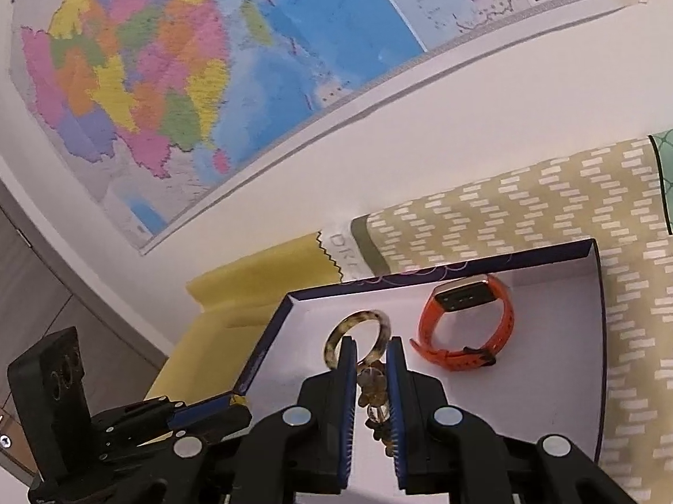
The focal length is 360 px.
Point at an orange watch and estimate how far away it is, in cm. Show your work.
Location: (479, 290)
Endpoints: (446, 369), (488, 274)
Size in the image = sqrt((488 - 446)^2 + (369 - 274)^2) = 104 px
True size ≈ 6.7 cm
Depth = focal length * true size / size in the image = 360 * 6.7 / 104 = 23.2 cm
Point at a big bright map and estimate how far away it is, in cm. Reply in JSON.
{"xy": [185, 27], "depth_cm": 26.0}
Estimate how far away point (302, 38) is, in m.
0.247
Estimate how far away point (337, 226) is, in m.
0.383
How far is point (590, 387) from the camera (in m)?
0.153
